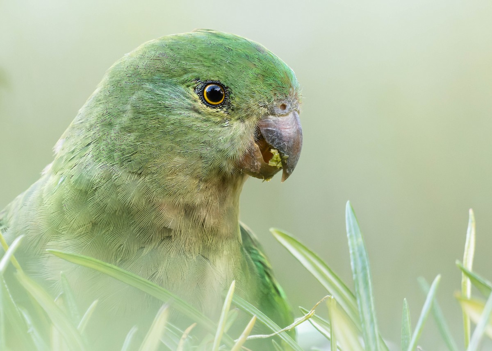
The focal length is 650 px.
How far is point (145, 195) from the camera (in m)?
0.209
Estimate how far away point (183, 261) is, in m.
0.208
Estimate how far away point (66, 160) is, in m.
0.217
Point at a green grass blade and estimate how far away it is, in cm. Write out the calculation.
Position in the image: (143, 286)
Edge pixels: (48, 250), (233, 341)
Apparent size = sqrt((233 - 48)**2 + (341 - 250)**2) = 206 px
Actual size ~ 4.6 cm
Distance = focal length * actual size / apparent size = 650 * 4.6 / 206 = 14.5 cm
